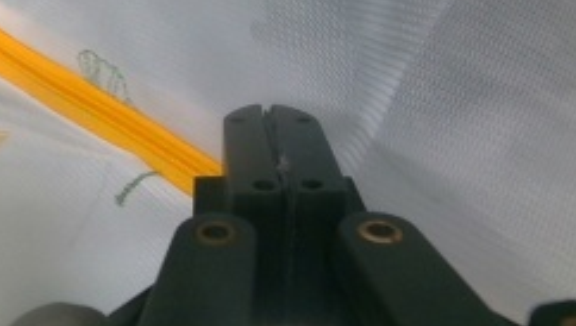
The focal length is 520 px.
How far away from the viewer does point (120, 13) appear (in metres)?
0.17

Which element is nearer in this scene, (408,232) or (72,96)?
(408,232)

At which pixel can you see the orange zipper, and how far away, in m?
[13, 67], 0.167 m

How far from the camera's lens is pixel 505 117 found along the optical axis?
0.15m

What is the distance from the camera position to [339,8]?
163mm

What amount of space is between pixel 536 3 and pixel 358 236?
4.52 inches

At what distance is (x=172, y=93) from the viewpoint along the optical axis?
0.17 m

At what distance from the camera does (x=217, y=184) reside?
9.3cm

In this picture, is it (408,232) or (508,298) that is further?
(508,298)

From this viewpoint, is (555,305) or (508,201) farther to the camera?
(508,201)

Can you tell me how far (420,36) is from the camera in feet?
0.52

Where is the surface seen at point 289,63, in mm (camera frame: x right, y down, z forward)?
(0, -32, 166)

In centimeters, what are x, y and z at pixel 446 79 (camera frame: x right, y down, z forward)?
(4.5, -2.5, 15.6)

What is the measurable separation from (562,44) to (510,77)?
0.055ft

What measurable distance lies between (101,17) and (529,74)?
0.13 meters

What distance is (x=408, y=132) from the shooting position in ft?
0.51

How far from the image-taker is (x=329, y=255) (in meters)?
0.08

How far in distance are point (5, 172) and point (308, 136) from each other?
119 mm
